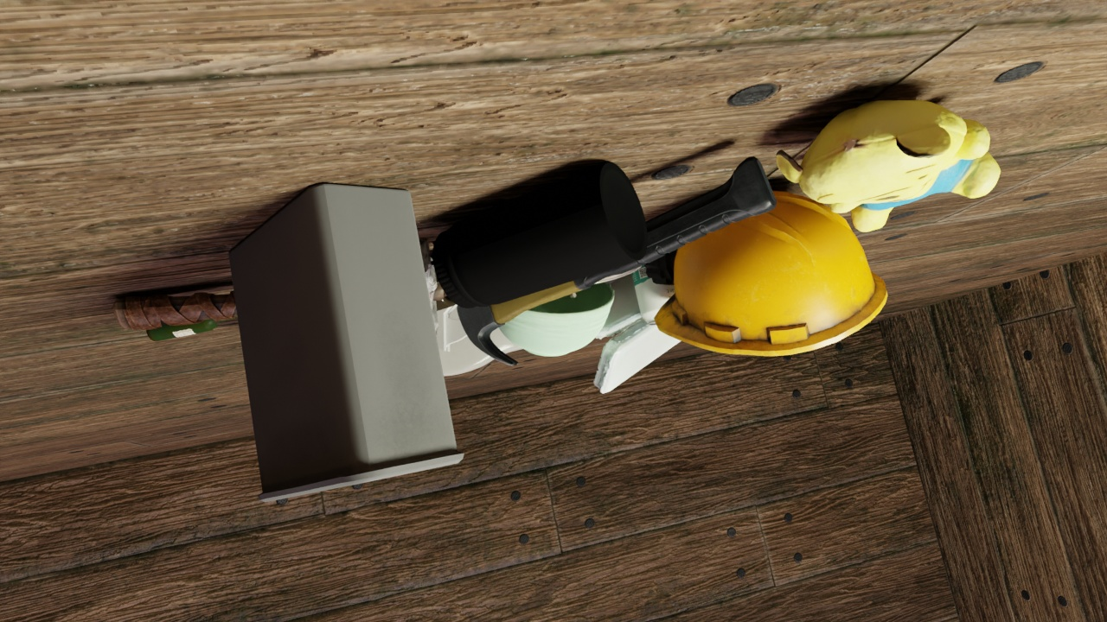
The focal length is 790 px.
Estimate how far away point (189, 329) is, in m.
0.865
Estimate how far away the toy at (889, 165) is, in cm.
68.8
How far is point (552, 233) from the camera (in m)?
0.669
